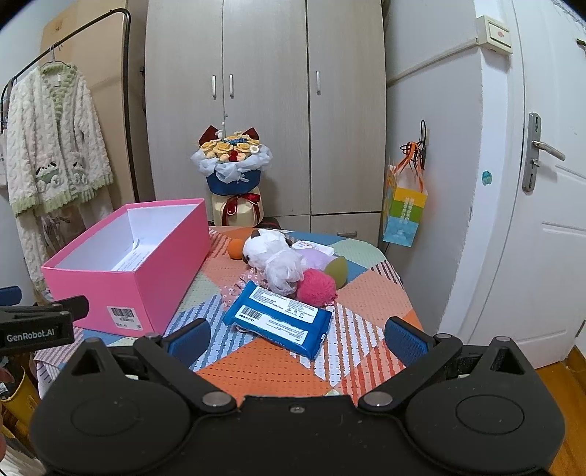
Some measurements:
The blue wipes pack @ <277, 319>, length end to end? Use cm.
12.4 cm.

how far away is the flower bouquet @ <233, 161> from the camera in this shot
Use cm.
82.7 cm.

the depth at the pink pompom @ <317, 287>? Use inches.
14.9 in.

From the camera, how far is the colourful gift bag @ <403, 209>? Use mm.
793 mm.

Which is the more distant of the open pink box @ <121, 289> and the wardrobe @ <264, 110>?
The wardrobe.

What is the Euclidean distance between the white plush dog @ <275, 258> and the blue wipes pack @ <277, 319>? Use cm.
9.1 cm.

